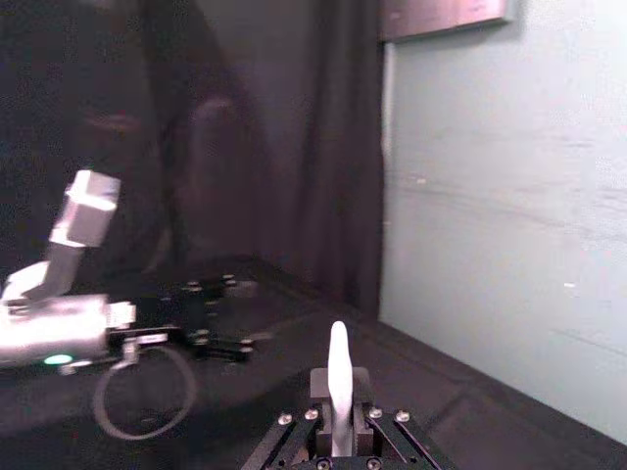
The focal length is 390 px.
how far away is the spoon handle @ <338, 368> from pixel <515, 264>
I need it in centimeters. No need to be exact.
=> 70
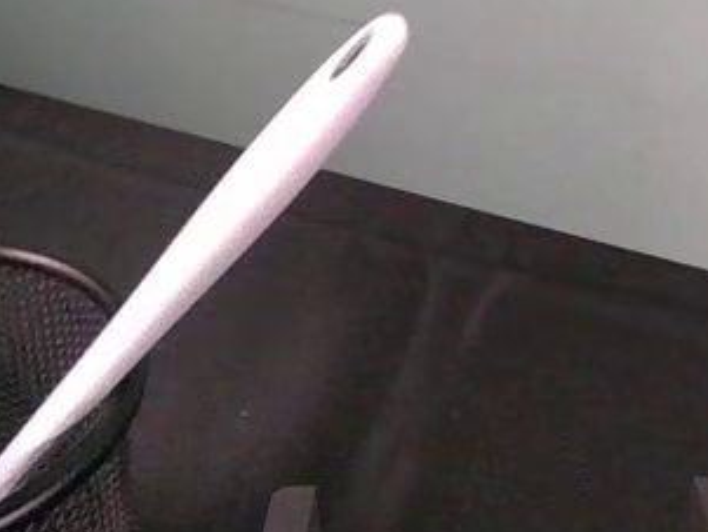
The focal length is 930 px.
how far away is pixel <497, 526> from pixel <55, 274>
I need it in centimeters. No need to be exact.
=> 16
